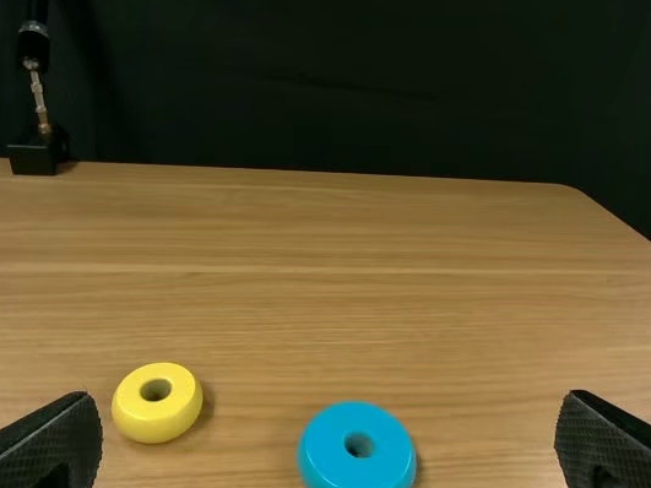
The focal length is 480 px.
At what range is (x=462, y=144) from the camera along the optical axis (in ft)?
2.327

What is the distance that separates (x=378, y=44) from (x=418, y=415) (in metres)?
0.504

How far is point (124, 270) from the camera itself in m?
0.398

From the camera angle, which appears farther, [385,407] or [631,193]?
[631,193]

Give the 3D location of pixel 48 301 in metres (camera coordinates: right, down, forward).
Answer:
(-0.209, 0.043, 0.356)

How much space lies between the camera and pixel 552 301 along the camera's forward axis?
42.3 cm

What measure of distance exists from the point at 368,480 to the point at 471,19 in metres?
0.601

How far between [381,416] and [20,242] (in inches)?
13.93

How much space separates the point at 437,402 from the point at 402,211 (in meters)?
0.282

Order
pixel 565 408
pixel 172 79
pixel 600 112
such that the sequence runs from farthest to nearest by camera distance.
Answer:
pixel 600 112 > pixel 172 79 > pixel 565 408

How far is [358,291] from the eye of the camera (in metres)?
0.407

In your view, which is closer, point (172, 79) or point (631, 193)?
point (172, 79)

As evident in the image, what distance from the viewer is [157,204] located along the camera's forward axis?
50.7 cm

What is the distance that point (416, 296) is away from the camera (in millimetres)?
408

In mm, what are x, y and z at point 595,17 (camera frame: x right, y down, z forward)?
(368, -309, 643)

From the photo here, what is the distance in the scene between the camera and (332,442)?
250mm

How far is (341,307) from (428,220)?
0.201m

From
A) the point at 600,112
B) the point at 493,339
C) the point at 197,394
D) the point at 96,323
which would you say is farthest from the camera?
the point at 600,112

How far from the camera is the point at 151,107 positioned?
64.4 centimetres

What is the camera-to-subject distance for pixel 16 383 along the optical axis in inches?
11.30

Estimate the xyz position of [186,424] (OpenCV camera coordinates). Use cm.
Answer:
(-7.7, 10.1, 26.3)

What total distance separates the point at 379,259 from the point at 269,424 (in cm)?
21.5

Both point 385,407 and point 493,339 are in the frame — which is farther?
point 493,339
